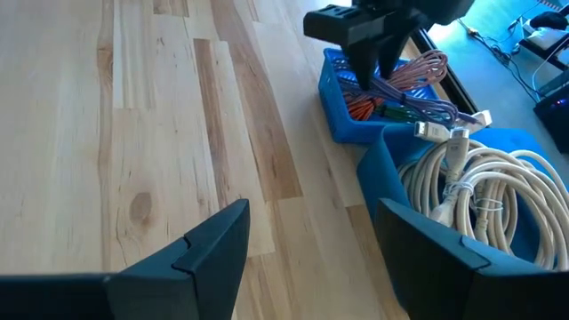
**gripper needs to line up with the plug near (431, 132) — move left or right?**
right

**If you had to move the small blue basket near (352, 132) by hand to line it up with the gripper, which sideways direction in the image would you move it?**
left

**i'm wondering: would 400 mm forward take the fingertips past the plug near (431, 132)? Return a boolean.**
True

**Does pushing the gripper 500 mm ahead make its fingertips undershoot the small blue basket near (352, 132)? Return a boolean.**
False

